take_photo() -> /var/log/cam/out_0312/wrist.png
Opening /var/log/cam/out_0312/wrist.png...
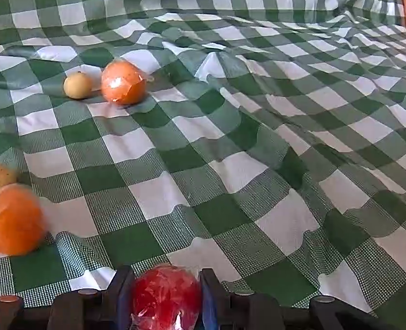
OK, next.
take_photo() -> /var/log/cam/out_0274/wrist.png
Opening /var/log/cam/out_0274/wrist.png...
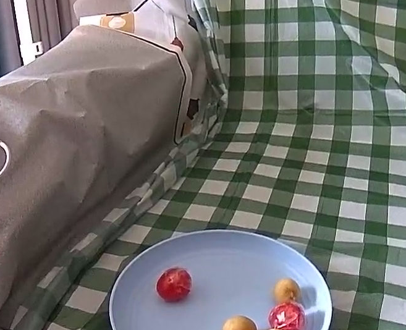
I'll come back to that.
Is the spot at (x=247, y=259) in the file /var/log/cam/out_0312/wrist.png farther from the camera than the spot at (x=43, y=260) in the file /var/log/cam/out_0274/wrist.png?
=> No
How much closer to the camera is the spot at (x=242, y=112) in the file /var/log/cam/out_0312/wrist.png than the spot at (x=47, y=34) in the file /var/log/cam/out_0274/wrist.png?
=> 76.1 centimeters
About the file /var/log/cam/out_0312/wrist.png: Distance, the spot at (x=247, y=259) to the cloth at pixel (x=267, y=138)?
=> 9.6 centimeters
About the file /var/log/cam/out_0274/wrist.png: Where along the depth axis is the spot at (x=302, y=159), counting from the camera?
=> 65.4 centimeters
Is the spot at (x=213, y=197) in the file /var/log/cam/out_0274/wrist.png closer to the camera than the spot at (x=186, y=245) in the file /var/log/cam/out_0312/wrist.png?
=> No
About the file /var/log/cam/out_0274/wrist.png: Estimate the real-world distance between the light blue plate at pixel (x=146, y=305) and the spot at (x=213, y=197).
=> 20.2 centimeters
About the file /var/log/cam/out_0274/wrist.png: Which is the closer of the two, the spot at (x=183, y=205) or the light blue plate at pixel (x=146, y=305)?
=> The light blue plate at pixel (x=146, y=305)
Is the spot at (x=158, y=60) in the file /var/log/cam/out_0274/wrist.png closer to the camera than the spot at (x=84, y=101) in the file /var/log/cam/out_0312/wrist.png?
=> No
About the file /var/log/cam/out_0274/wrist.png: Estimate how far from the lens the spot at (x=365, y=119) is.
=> 67.9 centimeters
